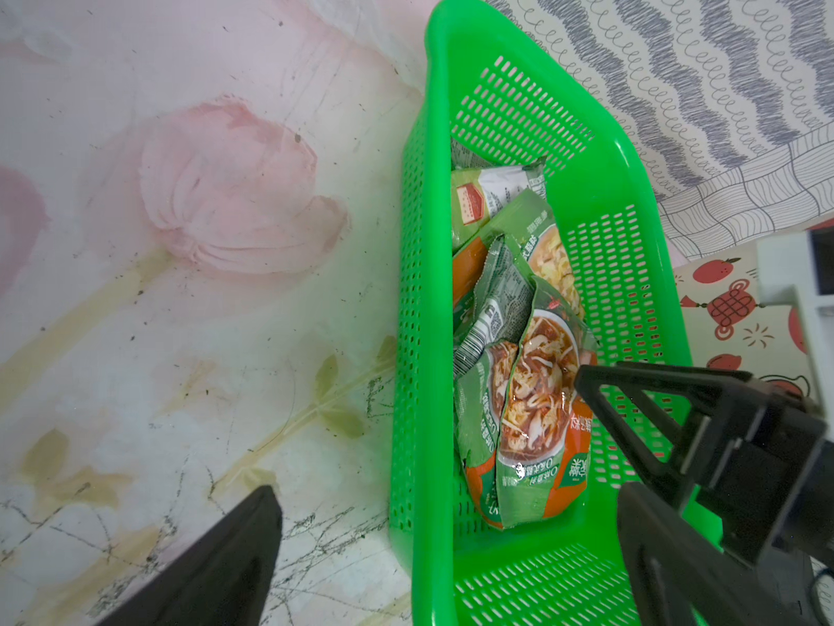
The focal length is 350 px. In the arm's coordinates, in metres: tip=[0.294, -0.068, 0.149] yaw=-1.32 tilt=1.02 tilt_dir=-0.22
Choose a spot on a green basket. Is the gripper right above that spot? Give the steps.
Green basket: at (544, 572)
Spot straight below the gripper: (309, 482)
Gap right in the image ≈ 0.156 m
Gap up in the image ≈ -0.055 m
Image right, in the arm's axes = (cos(yaw), sin(yaw)) = (cos(-1.32), sin(-1.32)) = (0.248, -0.969)
Image up, in the arm's axes = (-sin(yaw), cos(yaw)) = (0.969, 0.248)
Move = gap right * image right + gap up * image up = 0.156 * (0.248, -0.969) + (-0.055) * (0.969, 0.248) = (-0.015, -0.165) m
Target = tip + move = (0.294, -0.068) + (-0.015, -0.165) = (0.279, -0.233) m
Length of the move = sqrt((-0.015)^2 + (-0.165)^2) = 0.166 m
Lined up (within 0.02 m)? 0.166 >= 0.02, so no
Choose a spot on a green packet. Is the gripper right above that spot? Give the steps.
Green packet: at (495, 320)
Spot straight below the gripper: (309, 482)
Gap right in the image ≈ 0.078 m
Gap up in the image ≈ 0.084 m
Image right, in the arm's axes = (cos(yaw), sin(yaw)) = (cos(-1.32), sin(-1.32)) = (0.248, -0.969)
Image up, in the arm's axes = (-sin(yaw), cos(yaw)) = (0.969, 0.248)
Move = gap right * image right + gap up * image up = 0.078 * (0.248, -0.969) + 0.084 * (0.969, 0.248) = (0.101, -0.055) m
Target = tip + move = (0.294, -0.068) + (0.101, -0.055) = (0.395, -0.123) m
Length of the move = sqrt(0.101^2 + (-0.055)^2) = 0.115 m
Lined up (within 0.02 m)? 0.115 >= 0.02, so no
